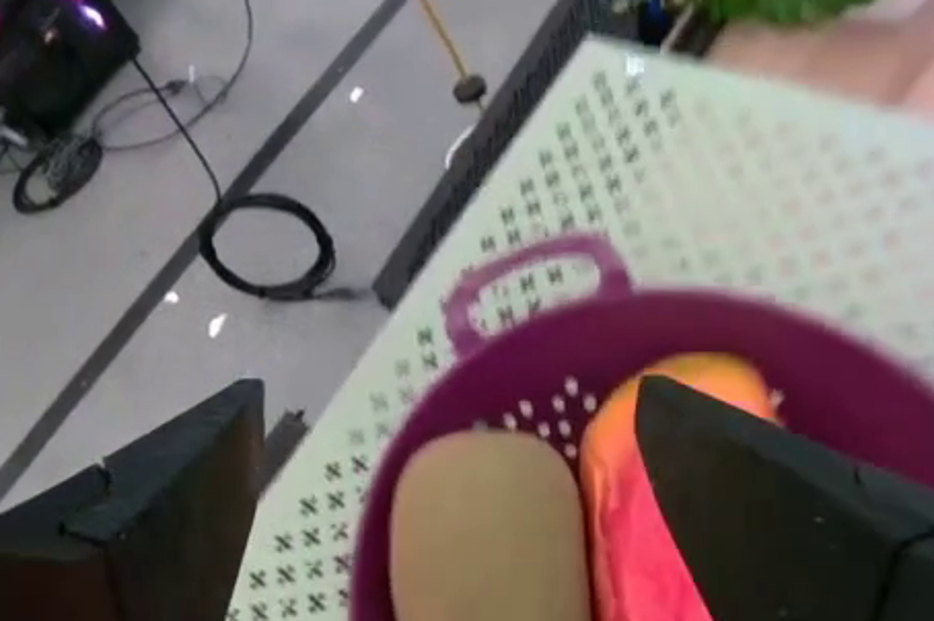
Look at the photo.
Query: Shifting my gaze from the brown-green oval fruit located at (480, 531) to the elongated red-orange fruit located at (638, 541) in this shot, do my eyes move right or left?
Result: right
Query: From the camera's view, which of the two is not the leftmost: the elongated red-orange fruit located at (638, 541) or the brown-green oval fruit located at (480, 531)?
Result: the elongated red-orange fruit
